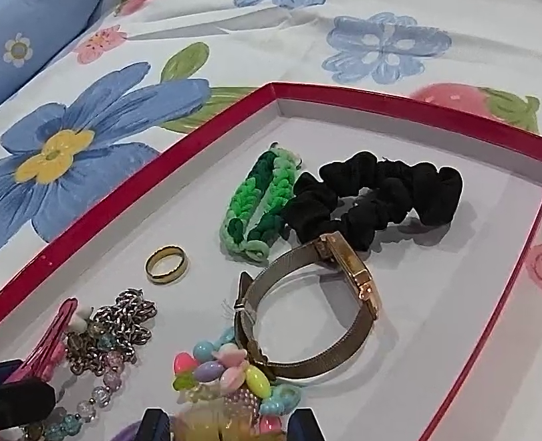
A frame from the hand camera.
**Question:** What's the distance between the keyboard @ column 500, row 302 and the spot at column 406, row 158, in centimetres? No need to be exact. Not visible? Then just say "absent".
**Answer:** absent

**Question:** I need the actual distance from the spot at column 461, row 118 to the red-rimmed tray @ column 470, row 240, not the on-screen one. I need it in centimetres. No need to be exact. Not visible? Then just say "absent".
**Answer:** around 8 centimeters

